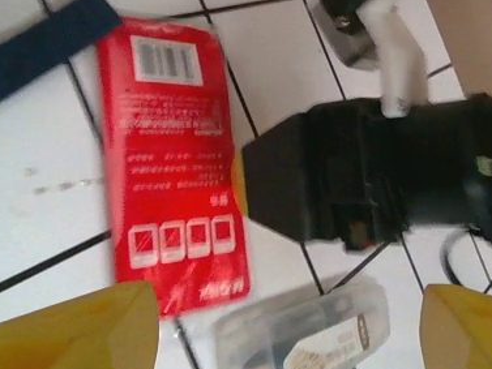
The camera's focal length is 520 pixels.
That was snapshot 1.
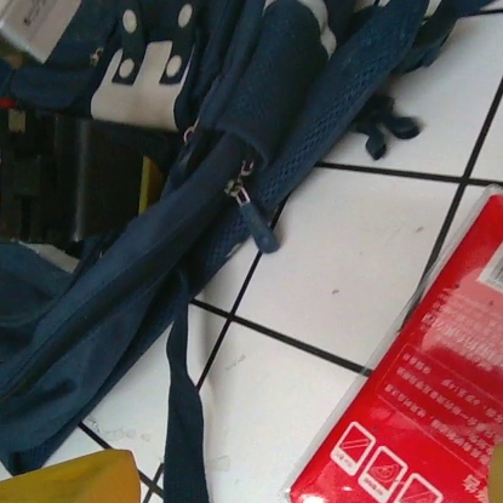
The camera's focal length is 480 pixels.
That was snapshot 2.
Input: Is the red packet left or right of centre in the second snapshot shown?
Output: right
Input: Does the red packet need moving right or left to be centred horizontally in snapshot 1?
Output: right
